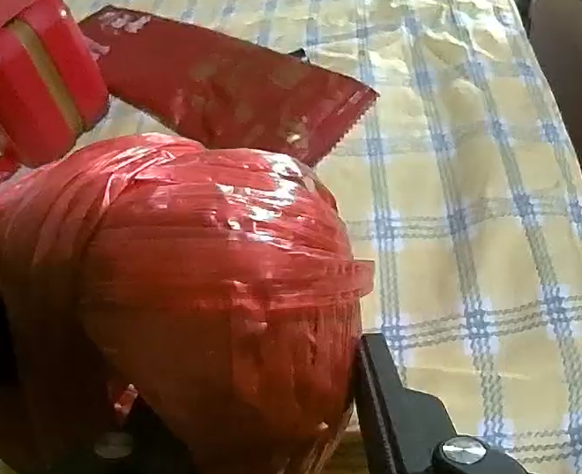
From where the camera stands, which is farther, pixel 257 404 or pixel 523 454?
pixel 523 454

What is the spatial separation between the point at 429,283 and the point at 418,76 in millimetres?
122

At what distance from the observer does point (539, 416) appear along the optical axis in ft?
0.495

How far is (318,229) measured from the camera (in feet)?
0.351

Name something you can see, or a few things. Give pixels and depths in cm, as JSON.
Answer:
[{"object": "red tin", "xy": [28, 94], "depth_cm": 22.8}, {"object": "checked bench cloth", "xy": [460, 165], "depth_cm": 22.1}, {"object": "red raffia ball", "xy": [160, 315], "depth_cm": 8.3}, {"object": "flat red packet", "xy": [231, 90], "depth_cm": 24.8}]

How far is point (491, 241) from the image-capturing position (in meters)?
0.193

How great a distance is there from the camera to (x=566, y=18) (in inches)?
10.30

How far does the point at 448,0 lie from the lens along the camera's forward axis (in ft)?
0.964

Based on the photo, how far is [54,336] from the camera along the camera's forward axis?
91 mm

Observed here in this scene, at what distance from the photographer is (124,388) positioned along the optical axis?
0.094 m

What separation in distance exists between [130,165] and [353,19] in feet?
0.793

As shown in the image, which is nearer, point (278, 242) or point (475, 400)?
point (278, 242)

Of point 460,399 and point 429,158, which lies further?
point 429,158

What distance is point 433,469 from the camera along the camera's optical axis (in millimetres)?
77

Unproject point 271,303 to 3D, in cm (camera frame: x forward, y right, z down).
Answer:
(8.9, -0.3, 1.1)

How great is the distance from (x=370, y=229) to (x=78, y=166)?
0.134 meters

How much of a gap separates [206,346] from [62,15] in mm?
212

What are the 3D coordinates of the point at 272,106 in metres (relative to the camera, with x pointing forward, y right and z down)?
(0.237, -0.008, -0.058)
